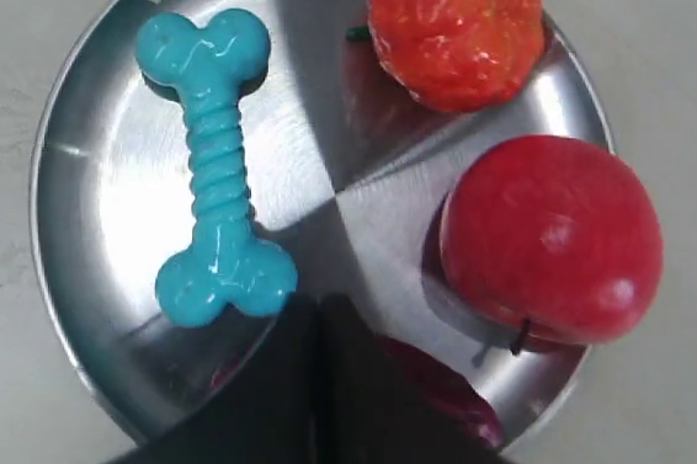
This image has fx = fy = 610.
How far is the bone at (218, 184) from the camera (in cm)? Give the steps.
Real size ≈ 11.6 cm
Edges: (205, 28), (228, 304)
Apparent size = √((228 - 205)² + (304 - 28)²) = 277 px
Distance = focal length × real size / apparent size = 610 × 11.6 / 277 = 25.5 cm
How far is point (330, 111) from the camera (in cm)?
28.4
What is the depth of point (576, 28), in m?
0.30
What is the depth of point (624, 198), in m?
0.21
